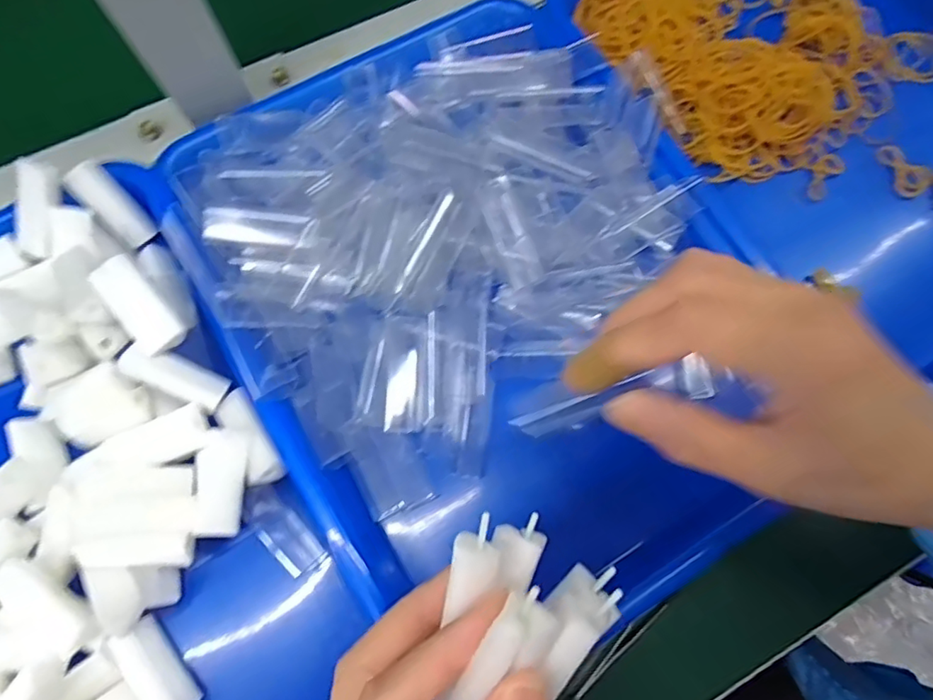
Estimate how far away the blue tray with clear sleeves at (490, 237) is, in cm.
29.7
